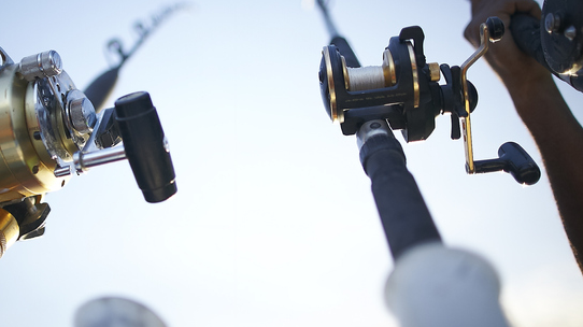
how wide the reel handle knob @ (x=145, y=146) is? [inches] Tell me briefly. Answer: Roughly 1.0 in.
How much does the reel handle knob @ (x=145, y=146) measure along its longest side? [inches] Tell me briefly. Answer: Around 2.5 in, longest side.
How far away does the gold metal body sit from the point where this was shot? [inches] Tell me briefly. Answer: The gold metal body sits about 14.1 in away.
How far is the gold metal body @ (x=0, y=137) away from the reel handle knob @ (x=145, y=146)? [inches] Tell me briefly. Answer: Approximately 4.5 in.
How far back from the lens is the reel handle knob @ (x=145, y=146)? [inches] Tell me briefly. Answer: 12.3 in.
